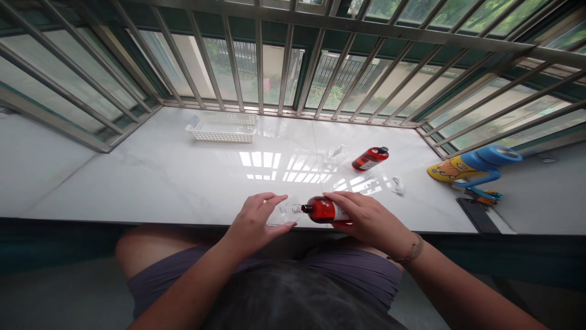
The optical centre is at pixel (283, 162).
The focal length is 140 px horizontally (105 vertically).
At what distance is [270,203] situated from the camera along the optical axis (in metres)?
0.280

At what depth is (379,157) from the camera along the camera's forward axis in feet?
1.639

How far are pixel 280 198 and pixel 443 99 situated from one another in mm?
1028

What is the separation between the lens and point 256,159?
4.135 feet

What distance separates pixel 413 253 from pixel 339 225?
0.119 m

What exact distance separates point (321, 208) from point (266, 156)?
957 mm

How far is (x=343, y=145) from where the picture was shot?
19.72 inches

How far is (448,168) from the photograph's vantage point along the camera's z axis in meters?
0.531

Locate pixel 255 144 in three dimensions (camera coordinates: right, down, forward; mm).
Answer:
(-200, -170, 1002)

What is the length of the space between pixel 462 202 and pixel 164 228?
108.8cm

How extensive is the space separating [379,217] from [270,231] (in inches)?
7.89

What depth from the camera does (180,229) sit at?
49.1 cm

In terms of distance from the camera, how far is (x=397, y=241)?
0.755 ft

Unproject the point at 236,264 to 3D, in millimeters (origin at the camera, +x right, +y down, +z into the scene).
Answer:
(-80, 224, 237)

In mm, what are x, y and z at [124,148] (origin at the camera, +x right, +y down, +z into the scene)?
(-600, -71, 530)

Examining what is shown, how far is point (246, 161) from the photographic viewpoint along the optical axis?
130.9cm

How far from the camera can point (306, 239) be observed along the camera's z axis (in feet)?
3.259
